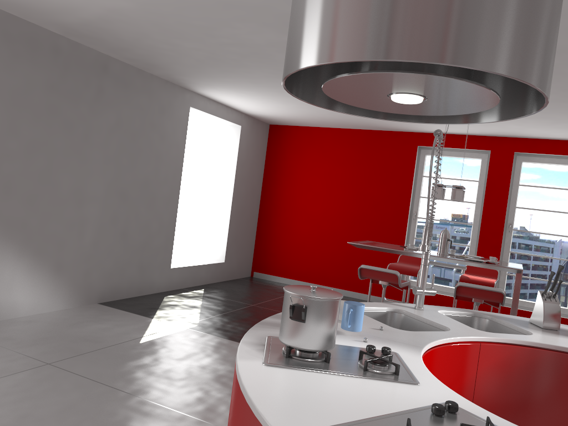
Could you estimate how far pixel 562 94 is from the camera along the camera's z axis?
4.38 metres

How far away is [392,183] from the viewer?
739cm

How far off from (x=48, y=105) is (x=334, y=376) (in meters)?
4.10

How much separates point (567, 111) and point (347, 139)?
3324 millimetres

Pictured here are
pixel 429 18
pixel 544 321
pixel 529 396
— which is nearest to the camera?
pixel 429 18

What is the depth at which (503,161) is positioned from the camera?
675cm

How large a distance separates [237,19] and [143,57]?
70.3 inches

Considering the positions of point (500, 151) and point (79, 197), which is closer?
point (79, 197)

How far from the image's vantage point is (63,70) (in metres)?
4.57

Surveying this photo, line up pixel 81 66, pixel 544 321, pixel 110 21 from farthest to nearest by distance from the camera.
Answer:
pixel 81 66, pixel 110 21, pixel 544 321

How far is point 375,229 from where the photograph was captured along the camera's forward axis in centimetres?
748

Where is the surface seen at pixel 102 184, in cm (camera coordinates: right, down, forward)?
(-191, -29, 516)

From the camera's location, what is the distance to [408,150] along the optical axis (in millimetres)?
7306

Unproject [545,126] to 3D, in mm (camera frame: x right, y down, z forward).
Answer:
(3075, -1014, 5784)

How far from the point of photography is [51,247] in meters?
4.69

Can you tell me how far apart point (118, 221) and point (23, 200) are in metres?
1.20

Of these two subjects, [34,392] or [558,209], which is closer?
[34,392]

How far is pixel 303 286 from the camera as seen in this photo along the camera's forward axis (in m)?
1.61

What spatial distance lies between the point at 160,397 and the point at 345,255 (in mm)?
4869

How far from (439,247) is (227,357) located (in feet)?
8.22

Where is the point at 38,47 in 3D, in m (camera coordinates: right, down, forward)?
(-2.15, -1.45, 4.31)

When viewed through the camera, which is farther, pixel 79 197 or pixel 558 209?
pixel 558 209

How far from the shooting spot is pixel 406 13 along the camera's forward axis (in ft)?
3.11
